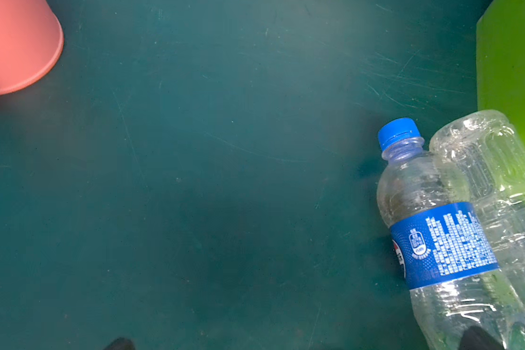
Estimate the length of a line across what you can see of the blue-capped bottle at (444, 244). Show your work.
Real size ≈ 5.4 cm
Endpoints: (401, 265), (481, 228)
Size in the image = √((481 - 401)² + (265 - 228)²) = 88 px
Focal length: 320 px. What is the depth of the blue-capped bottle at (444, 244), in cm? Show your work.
Depth = focal length · real size / size in the image = 320 · 5.4 / 88 = 19.6 cm
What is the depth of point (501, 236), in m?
0.208
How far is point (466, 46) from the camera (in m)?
0.345
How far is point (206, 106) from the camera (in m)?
0.257
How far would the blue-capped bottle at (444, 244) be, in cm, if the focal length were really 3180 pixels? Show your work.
Depth = focal length · real size / size in the image = 3180 · 5.4 / 88 = 195.1 cm
